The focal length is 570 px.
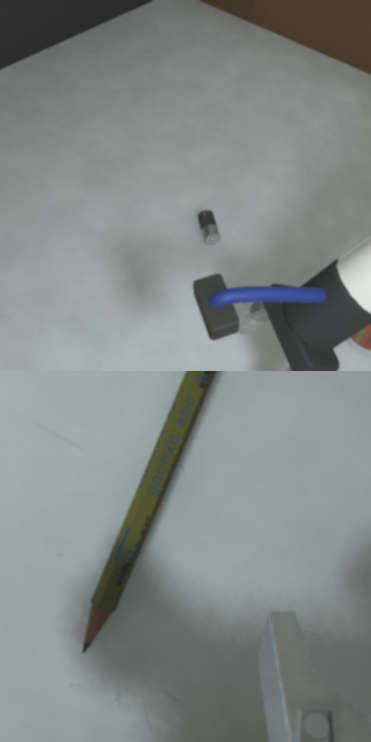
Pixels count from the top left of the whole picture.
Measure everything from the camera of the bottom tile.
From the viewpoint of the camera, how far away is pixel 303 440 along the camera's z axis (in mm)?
204

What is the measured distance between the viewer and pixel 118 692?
0.226 meters

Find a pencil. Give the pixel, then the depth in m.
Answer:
(157, 477), 0.192 m

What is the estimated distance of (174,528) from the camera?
208 mm

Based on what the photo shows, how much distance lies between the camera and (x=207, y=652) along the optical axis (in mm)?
226

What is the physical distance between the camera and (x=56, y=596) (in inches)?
8.29

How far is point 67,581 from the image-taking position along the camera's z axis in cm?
20.9

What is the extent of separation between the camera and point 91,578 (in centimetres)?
21.0

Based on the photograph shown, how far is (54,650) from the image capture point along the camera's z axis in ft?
0.713
